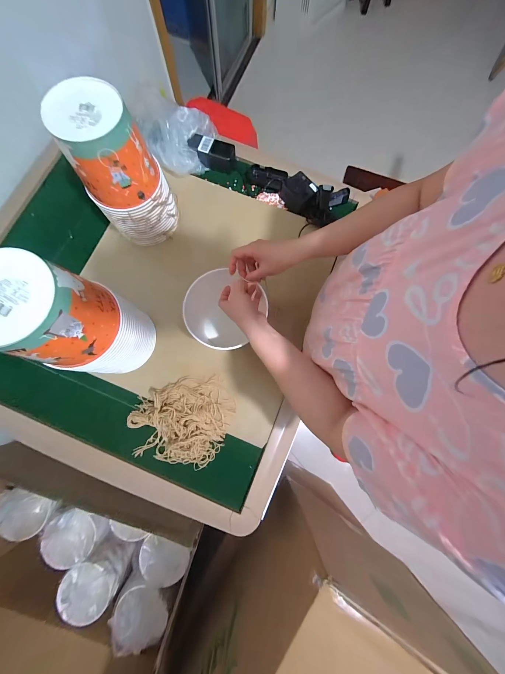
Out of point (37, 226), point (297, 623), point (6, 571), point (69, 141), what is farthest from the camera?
point (6, 571)

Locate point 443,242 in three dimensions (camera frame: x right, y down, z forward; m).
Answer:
(0.179, -0.088, 0.220)

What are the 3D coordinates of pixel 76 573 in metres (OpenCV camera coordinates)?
(-0.556, 0.746, 0.743)

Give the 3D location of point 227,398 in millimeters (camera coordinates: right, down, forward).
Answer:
(-60, 144, 557)

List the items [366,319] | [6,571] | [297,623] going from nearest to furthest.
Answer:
1. [366,319]
2. [297,623]
3. [6,571]

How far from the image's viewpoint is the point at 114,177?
0.433 metres

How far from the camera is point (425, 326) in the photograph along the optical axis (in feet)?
0.698

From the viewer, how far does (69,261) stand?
2.363 feet

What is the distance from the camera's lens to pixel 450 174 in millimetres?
283

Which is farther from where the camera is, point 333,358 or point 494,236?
point 333,358

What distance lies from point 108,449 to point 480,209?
0.712m

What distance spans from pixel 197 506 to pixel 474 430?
1.768 ft

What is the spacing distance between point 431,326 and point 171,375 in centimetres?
51.3

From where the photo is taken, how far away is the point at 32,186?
0.632 m

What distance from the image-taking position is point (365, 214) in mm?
377

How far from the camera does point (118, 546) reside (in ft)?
2.745

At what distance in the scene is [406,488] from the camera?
193 mm

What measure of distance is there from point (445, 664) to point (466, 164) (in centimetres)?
72.0

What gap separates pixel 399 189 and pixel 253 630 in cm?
84.2

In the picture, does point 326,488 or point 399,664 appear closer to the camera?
point 399,664

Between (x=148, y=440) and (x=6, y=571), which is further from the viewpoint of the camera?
(x=6, y=571)

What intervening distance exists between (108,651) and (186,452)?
2.732ft

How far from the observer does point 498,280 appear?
17.2cm
